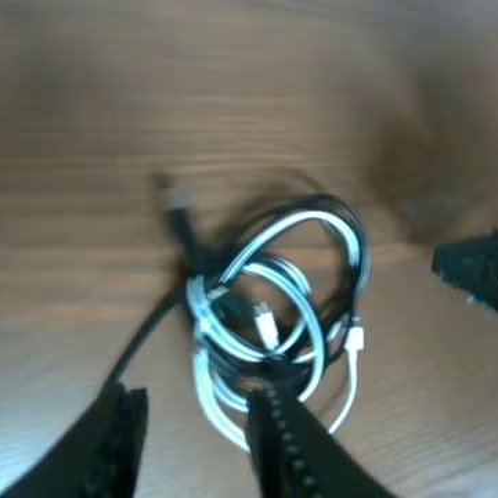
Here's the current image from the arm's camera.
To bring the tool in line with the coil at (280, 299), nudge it right.
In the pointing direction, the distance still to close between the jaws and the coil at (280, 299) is 173 millimetres.
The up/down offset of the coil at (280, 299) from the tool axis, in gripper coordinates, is 82 millimetres down.
